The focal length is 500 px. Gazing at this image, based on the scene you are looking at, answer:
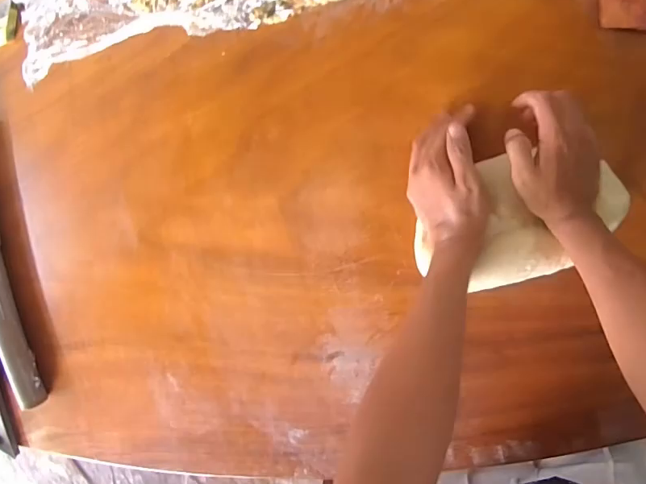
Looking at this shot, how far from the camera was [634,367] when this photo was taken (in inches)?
12.86

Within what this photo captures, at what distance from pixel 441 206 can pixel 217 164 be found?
305mm

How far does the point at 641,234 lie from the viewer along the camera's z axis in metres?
0.475

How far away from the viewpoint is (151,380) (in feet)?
2.402

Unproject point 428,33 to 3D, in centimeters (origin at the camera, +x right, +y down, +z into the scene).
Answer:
(11.0, -23.7, 51.9)

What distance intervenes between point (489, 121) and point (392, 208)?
5.85 inches

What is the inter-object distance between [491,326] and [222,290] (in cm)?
34.6

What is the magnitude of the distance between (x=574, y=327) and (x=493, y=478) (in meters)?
0.284

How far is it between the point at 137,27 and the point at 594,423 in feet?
2.645

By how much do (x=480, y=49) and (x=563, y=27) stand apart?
100mm

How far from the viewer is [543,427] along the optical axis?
0.553 m

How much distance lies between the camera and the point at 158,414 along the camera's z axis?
0.743 metres

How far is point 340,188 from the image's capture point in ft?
1.903

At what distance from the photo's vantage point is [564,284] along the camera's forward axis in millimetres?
521

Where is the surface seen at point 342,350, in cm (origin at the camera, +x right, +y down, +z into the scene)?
(2.1, 13.5, 61.6)

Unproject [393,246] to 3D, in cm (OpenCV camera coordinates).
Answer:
(8.1, 0.6, 57.2)

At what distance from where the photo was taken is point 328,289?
606mm

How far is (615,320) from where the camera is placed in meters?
0.354
